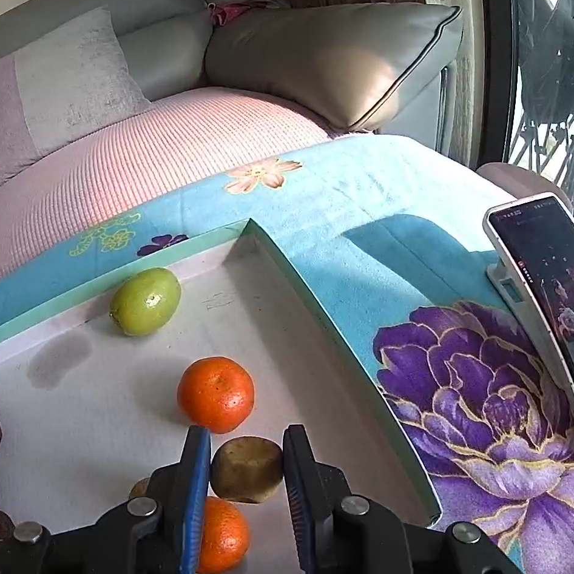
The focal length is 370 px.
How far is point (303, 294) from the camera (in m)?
0.22
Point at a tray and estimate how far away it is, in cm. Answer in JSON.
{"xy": [90, 415], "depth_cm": 22.0}
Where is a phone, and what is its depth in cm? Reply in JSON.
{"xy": [552, 281], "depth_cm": 15.5}
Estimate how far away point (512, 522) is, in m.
0.13
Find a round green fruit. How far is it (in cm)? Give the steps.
Position in the image: (144, 303)
Edges: (118, 325), (175, 276)
Span in the image = √((175 - 118)² + (325 - 276)²) = 75 px
Real span ≈ 4.9 cm
Distance from the camera = focal length · real span / span in the image = 370 · 4.9 / 75 = 24.2 cm
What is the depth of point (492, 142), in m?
0.70
